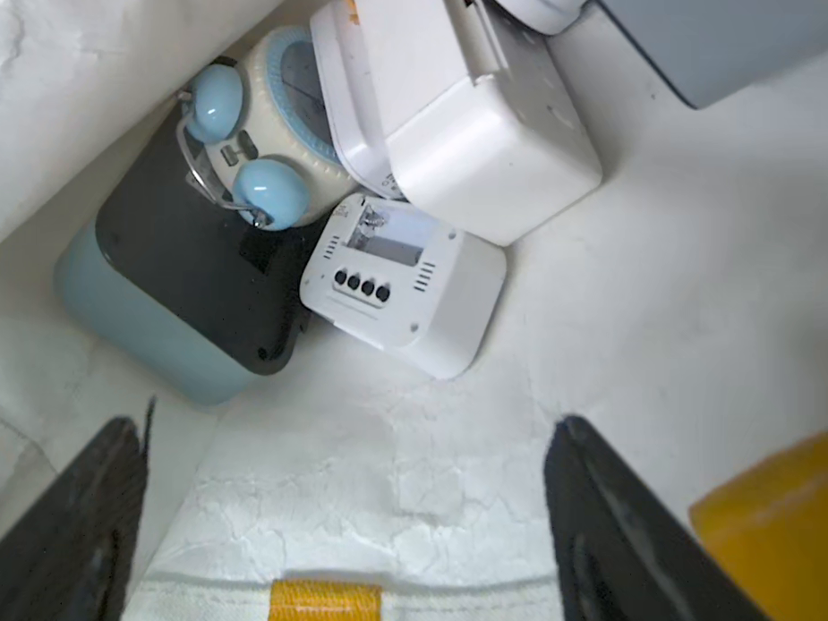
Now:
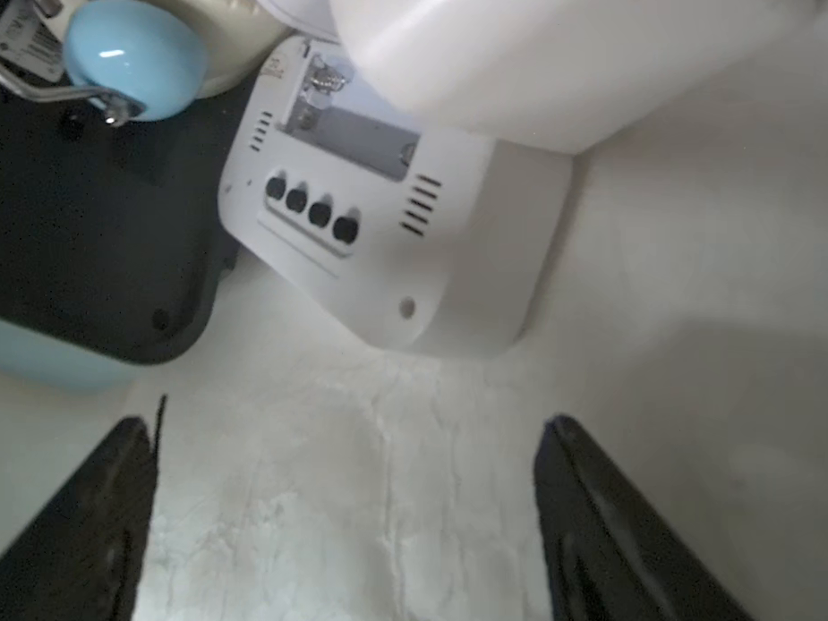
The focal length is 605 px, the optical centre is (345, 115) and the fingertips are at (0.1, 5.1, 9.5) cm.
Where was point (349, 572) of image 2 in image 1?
[369, 492]
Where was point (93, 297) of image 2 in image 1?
[230, 331]
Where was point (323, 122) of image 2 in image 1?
[369, 243]
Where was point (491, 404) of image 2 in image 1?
[455, 403]
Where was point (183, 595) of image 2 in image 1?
[267, 510]
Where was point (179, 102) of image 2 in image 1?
[291, 221]
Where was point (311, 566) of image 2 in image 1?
[347, 491]
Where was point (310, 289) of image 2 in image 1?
[358, 327]
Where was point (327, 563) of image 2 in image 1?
[356, 488]
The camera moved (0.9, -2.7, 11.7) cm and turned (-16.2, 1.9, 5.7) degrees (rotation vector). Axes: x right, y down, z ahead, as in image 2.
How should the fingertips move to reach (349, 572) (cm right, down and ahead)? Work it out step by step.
Match in image 1: (369, 492)
Lens distortion: small
With the camera's turn undone = (369, 492) rotated by (16.2, -1.9, -5.7) degrees = (372, 283)
Disparity in y = 283 - 572 = -289 px
Pixels from centre = 283 - 115 = 168 px
Depth = (focal length * move down - pixels from centre * move ahead) / disparity = (605 * (-2.7) - 168 * 11.7) / (-289) = (-1633.5 - 1965.6) / (-289) = -3599.1 / (-289) = 12.5 cm
Right of the camera: about 0.1 cm
Down from the camera: about 8.8 cm
Offset = (right, down, depth) - fingertips = (0.1, 8.8, 12.5) - (0.1, 5.1, 9.5) = (0.0, 3.7, 3.0) cm
Between the fingers? no
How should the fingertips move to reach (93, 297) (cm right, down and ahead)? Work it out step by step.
Match in image 1: (230, 331)
Lens distortion: small
With the camera's turn undone = (230, 331) rotated by (16.2, -1.9, -5.7) degrees = (229, 163)
Disparity in x = 229 - 93 = 136 px
Pixels from centre = 229 - 345 = -116 px
Depth = (focal length * move right - pixels from centre * move ahead) / disparity = (605 * 0.9 - (-116) * 11.7) / 136 = (544.5 - (-1357.2)) / 136 = 1901.7 / 136 = 14.0 cm
Right of the camera: about -5.8 cm
Down from the camera: about 3.9 cm
Offset = (right, down, depth) - fingertips = (-5.8, 3.9, 14.0) - (0.1, 5.1, 9.5) = (-5.9, -1.2, 4.5) cm
Between the fingers? no
